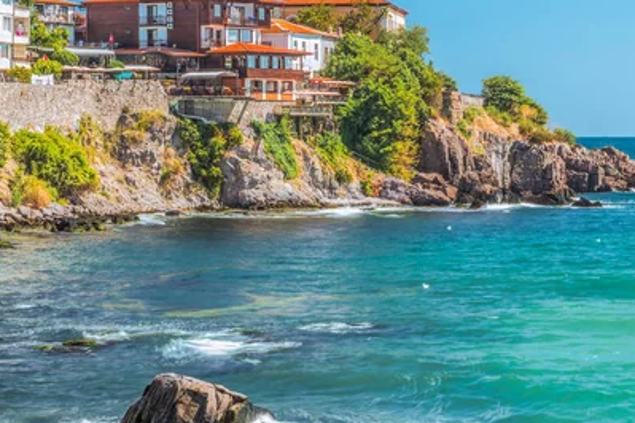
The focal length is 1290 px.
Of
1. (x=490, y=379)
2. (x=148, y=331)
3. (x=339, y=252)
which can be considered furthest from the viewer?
(x=339, y=252)

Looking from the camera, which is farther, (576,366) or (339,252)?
(339,252)

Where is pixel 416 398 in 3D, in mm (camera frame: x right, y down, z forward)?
(2868, 5434, 37396)

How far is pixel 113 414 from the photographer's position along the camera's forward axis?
35147 mm

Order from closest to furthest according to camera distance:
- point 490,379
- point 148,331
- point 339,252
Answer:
point 490,379 → point 148,331 → point 339,252

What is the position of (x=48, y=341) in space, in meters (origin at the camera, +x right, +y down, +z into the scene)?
(-9.37, 4.52, 44.96)

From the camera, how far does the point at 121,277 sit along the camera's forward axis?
6029 centimetres

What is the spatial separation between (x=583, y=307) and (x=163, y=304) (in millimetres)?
17433

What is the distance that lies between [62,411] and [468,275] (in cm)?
3133

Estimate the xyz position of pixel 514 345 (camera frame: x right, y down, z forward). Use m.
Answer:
(6.88, 4.69, 44.89)

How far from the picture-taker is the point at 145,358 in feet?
139

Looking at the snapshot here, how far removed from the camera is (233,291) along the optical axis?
187 feet

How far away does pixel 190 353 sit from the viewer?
4316 centimetres

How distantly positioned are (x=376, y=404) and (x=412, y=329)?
11297 mm

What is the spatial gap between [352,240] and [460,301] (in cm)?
2269

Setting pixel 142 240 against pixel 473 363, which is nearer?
pixel 473 363

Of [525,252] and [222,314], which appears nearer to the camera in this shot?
[222,314]

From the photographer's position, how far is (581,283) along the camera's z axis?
60.7 metres

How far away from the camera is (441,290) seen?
191 feet

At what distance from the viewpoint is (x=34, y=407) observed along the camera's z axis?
35731mm

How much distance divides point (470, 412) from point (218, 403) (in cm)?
750

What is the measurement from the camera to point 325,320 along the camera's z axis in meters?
49.7

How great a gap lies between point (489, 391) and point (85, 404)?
38.8 ft
